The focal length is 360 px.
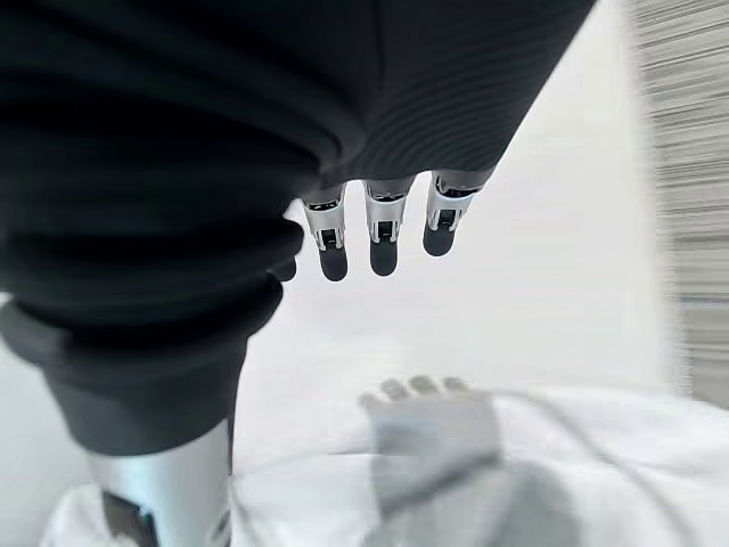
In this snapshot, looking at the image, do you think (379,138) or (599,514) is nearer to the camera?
(379,138)

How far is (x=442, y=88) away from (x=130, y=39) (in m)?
0.054

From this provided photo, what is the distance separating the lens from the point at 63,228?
42 millimetres

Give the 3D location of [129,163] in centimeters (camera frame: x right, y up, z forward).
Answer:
(-2.5, 1.5, 4.1)

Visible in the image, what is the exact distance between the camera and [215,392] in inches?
2.45

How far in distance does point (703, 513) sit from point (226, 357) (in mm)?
223

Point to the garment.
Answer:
[480, 480]

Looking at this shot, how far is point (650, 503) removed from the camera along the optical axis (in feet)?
0.534

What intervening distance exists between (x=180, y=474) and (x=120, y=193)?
0.049 meters

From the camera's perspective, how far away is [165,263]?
0.047 metres

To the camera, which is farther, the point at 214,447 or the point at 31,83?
the point at 214,447

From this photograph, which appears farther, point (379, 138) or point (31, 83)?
point (379, 138)

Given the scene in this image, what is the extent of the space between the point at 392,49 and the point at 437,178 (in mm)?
83

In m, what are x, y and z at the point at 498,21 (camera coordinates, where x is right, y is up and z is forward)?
(0.023, 0.041, 0.055)

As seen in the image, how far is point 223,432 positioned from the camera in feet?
0.229

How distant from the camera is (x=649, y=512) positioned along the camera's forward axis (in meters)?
0.161

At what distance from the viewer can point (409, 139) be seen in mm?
86

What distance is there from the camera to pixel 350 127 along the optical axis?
0.069 m
